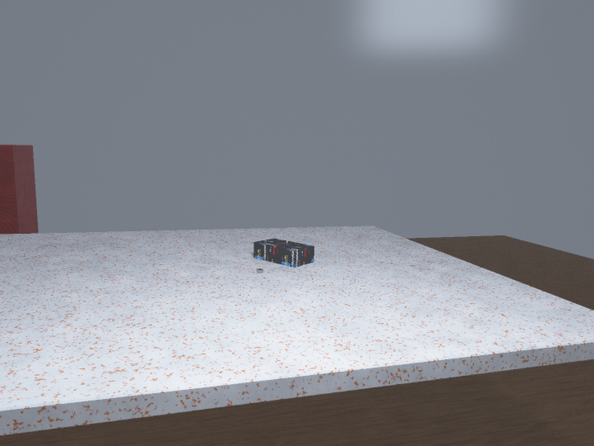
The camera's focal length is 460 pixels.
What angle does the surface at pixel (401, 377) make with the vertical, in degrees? 0
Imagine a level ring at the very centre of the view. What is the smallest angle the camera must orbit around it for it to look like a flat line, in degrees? 9
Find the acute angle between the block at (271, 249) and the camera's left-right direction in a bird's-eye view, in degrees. 40
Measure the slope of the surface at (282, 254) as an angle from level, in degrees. 90
